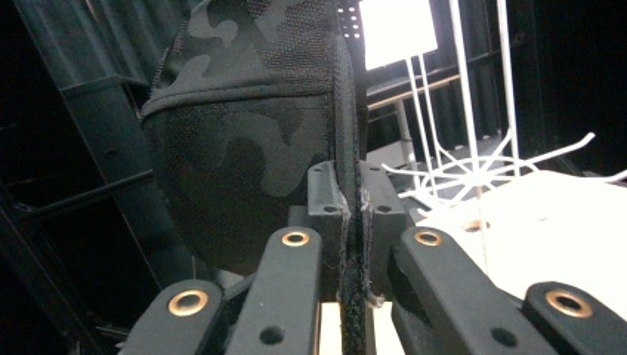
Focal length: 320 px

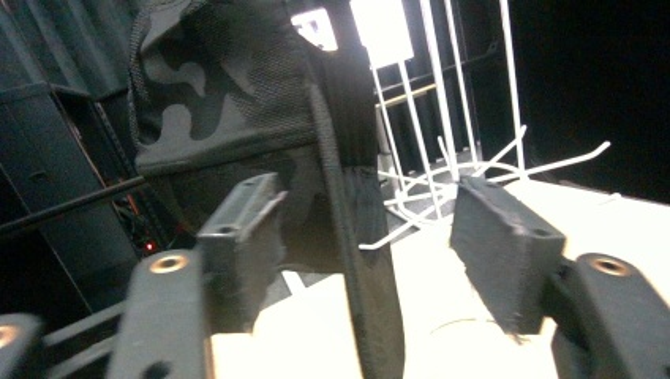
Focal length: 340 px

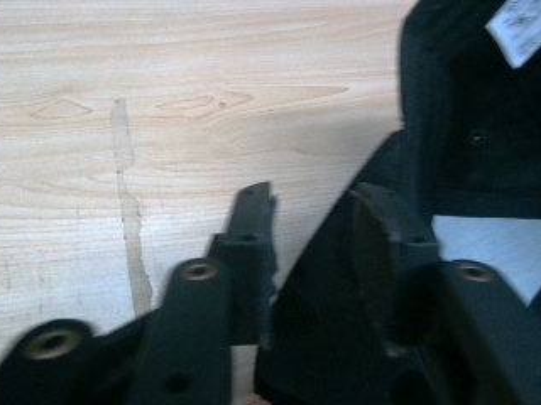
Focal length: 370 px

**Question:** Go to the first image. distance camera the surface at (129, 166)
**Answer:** 126.8 cm

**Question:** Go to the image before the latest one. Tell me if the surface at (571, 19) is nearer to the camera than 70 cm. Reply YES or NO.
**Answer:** NO

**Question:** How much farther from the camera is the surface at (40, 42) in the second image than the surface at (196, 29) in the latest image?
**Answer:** 127.8 cm

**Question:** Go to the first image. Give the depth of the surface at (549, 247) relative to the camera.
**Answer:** 47.8 cm

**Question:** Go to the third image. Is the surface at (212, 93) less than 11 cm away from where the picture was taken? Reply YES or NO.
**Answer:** NO

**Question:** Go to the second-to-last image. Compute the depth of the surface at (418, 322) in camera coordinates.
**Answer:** 43.1 cm

